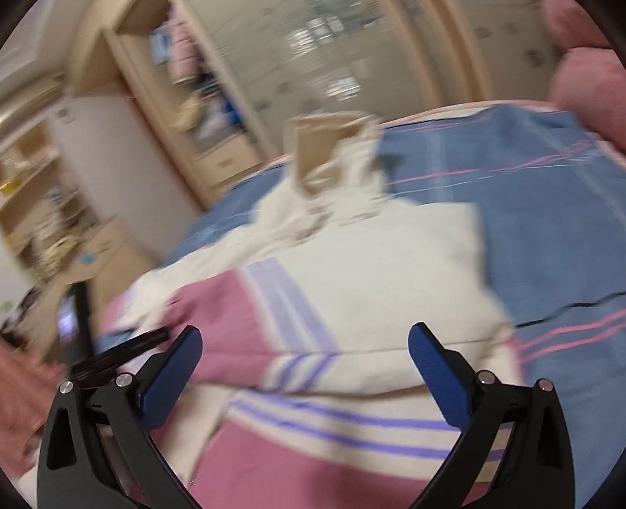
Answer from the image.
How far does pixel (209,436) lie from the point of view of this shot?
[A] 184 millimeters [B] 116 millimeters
A

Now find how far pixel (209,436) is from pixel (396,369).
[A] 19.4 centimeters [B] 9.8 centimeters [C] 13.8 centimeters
A

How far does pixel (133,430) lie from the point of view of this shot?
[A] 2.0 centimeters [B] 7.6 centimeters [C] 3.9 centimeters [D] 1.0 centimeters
C

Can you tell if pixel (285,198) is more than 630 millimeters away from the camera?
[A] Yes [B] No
B

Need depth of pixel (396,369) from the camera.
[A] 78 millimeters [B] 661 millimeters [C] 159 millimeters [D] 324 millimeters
C

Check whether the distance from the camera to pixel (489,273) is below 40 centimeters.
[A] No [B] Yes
B

